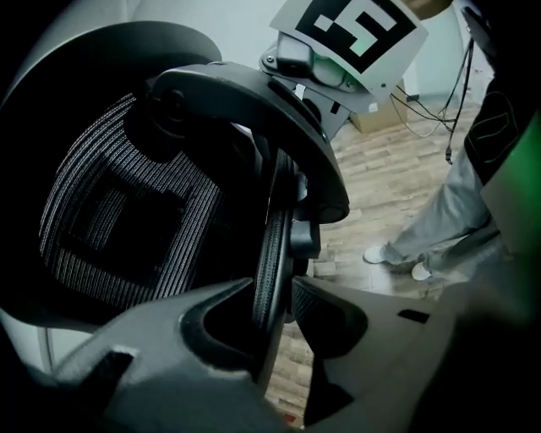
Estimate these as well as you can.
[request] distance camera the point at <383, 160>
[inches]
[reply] 38.1
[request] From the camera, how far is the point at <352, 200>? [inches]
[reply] 40.2
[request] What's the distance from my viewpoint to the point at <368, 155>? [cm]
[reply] 108.6
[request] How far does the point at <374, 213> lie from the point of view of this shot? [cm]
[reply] 86.6
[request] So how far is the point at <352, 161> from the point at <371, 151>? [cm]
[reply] 24.5
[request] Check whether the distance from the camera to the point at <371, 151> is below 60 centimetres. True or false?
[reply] False
